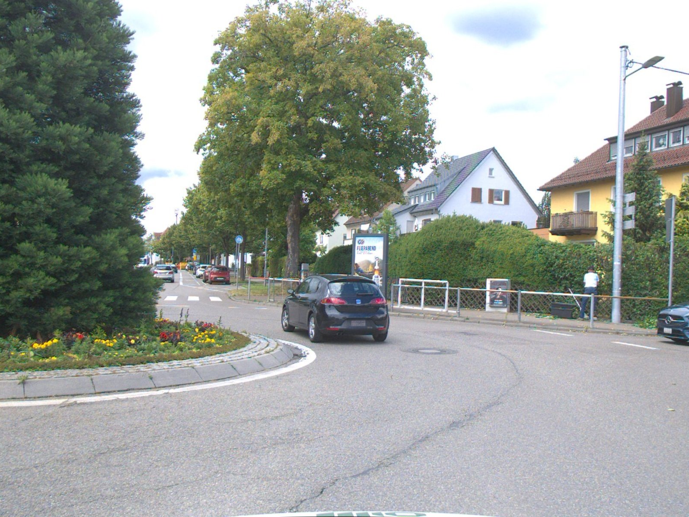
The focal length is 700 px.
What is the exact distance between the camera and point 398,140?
3663 cm

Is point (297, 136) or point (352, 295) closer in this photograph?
point (352, 295)

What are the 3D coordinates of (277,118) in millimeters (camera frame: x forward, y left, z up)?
(33652, 3232, 6478)

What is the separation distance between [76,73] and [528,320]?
15363mm

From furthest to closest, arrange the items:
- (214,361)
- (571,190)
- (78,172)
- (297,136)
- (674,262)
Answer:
(571,190), (297,136), (674,262), (78,172), (214,361)

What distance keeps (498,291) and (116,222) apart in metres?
15.9

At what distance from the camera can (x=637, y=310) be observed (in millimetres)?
22815

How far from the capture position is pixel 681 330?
55.2 ft

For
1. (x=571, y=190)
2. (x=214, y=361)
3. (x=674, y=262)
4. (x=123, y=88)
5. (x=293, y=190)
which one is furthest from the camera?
(x=571, y=190)

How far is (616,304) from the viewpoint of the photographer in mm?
22532

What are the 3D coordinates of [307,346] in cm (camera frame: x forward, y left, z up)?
(1455, 78, -175)

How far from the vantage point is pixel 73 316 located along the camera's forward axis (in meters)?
11.1

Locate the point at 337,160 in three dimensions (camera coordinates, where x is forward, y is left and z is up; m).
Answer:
(33.34, 0.33, 4.47)

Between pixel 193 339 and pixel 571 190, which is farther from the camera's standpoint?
pixel 571 190

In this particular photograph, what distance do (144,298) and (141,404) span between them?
4.81 m

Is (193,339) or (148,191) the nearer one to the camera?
(193,339)

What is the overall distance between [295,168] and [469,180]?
34828 mm

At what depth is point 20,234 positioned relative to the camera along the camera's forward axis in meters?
10.7

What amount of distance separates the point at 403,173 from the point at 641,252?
17.9 metres

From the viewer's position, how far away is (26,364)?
9008 millimetres

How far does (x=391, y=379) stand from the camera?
10.0 m

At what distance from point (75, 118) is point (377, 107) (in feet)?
76.7

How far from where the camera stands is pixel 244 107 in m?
32.4
